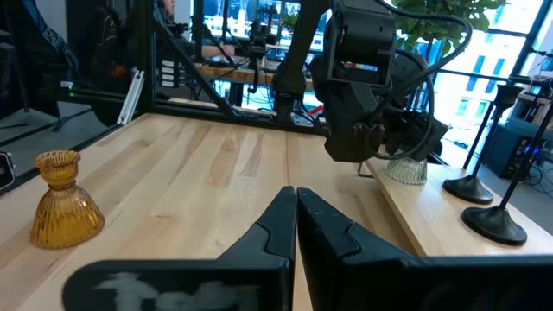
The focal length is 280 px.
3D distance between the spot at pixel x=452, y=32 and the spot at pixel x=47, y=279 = 29.8 inches.
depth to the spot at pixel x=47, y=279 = 10.2 inches.
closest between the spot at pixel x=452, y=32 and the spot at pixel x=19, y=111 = The spot at pixel x=452, y=32.
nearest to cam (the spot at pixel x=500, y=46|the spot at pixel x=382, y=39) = The spot at pixel x=382, y=39.
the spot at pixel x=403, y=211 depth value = 15.0 inches.
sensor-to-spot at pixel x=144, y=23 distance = 26.5 inches.
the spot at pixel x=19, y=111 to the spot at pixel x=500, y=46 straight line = 235.6 inches.
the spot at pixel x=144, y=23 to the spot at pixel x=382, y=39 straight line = 23.2 inches.
